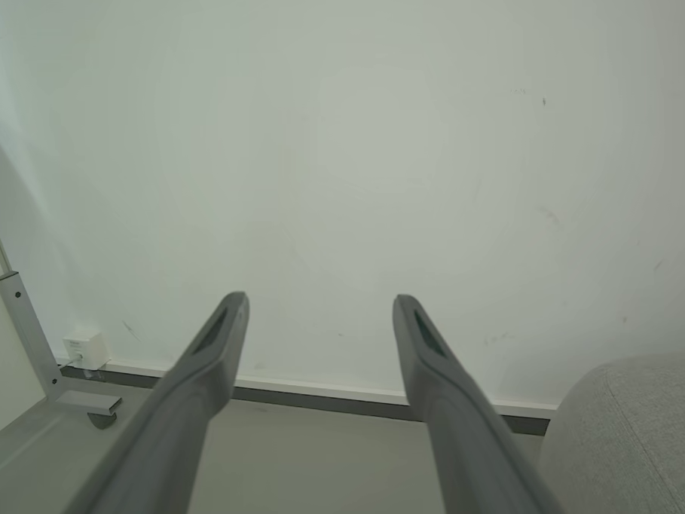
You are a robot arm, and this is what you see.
Q1. Which one's further back, the surface at (483, 162) or the surface at (7, 328)?
A1. surface at (7, 328)

Q2. Which one's further back, the surface at (323, 282) or the surface at (329, 86)?
A2. surface at (323, 282)

Q3. the surface at (286, 442) further than 110 centimetres from cam
Write 1 for yes and 0 for no.
A3. 0

Q4. How much distance separates the camera from the surface at (102, 140), in cm? Leave out the unit.
A4. 71.5

Q5. Let me know the depth of the surface at (368, 344). Measure in cm. Leave out the unit.
A5. 73.2

Q6. what is distance between the surface at (368, 344) and the surface at (286, 442)
Measure in cm. Leave out the unit.
A6. 26.5

